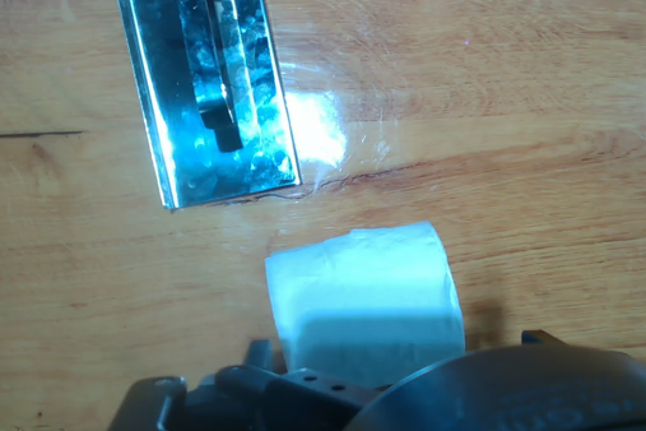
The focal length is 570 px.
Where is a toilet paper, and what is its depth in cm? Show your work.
Position in the image: (365, 305)
Edge pixels: (278, 332), (453, 285)
Size in the image = √((453 - 278)² + (332 - 285)²) = 181 px
Real size ≈ 10.7 cm
Depth = focal length × real size / size in the image = 570 × 10.7 / 181 = 33.7 cm
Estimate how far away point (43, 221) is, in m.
0.428
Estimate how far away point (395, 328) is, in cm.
33.8
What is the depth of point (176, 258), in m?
0.428
